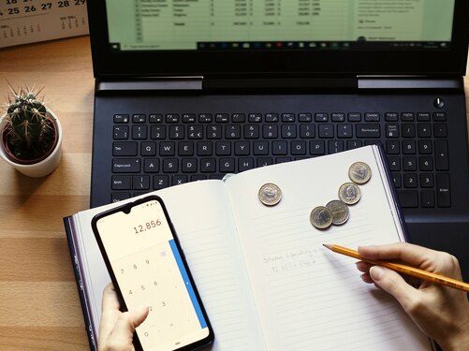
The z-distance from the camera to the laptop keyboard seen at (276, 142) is 112.5 centimeters.
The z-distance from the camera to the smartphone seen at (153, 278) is 104.5 centimeters.
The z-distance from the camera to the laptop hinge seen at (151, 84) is 113.9 centimeters.
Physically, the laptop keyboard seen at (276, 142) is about 34.5 centimeters in length.
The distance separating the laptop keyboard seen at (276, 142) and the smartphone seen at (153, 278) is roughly 19.5 centimeters.
